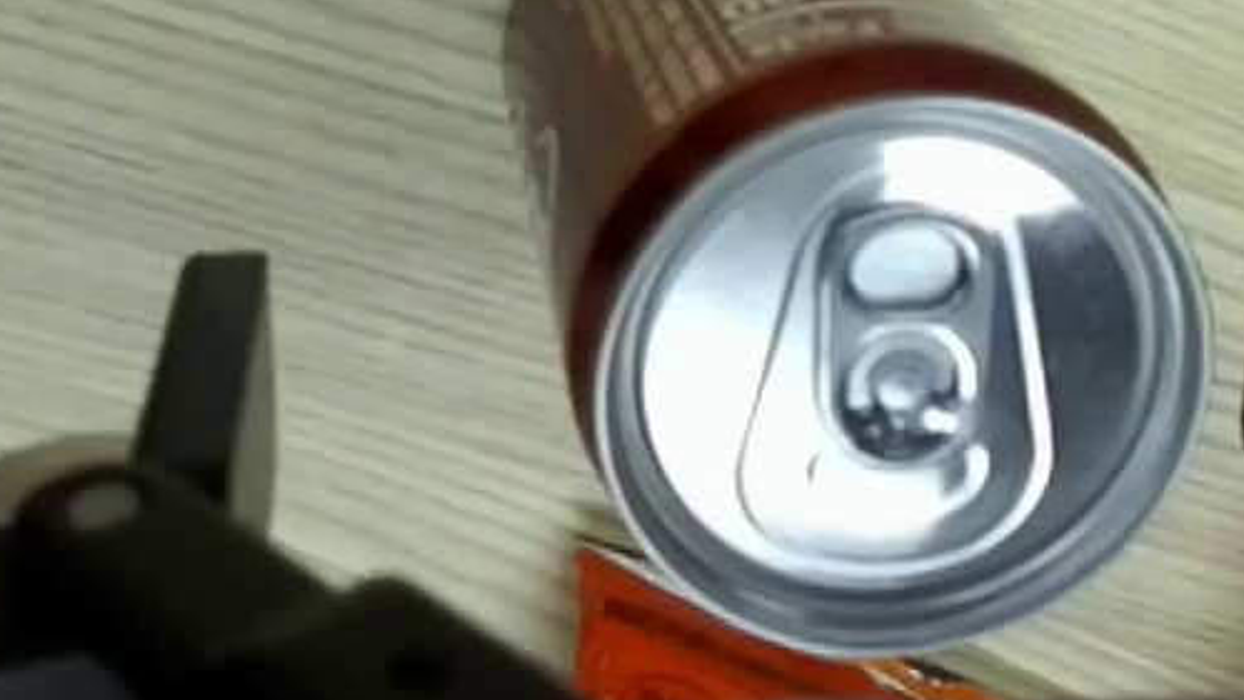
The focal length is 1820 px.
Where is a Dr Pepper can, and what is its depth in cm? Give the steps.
Location: (888, 351)
Opposite edges: (617, 502), (992, 50)
Span in pixels = sqrt((992 - 617)^2 + (502 - 50)^2) = 587 px
Real span ≈ 5.2 cm
Distance = focal length * real span / span in pixels = 1820 * 5.2 / 587 = 16.1 cm
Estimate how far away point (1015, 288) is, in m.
0.158
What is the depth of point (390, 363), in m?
0.273
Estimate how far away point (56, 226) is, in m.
0.265
